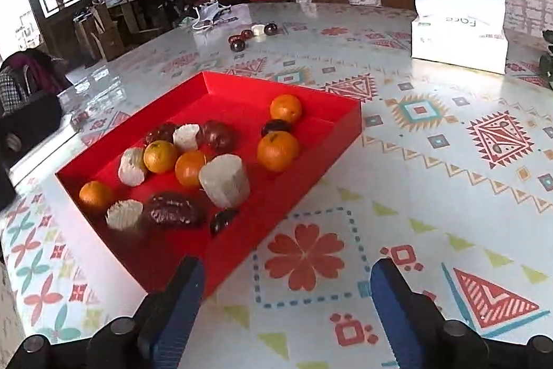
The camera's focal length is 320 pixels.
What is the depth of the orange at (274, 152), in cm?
25.9
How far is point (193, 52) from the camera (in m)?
0.606
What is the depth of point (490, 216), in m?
0.203
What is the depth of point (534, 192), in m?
0.207
